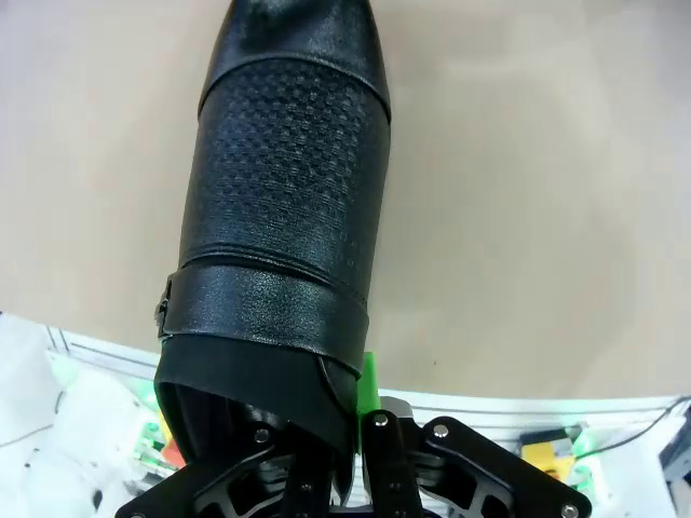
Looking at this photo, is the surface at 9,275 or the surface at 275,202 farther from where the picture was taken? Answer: surface at 9,275
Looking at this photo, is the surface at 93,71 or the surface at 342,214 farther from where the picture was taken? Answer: surface at 93,71
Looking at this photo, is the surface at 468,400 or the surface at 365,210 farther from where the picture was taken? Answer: surface at 468,400
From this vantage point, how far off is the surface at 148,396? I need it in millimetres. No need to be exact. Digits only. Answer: 505
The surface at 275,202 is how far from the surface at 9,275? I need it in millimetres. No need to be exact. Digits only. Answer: 316
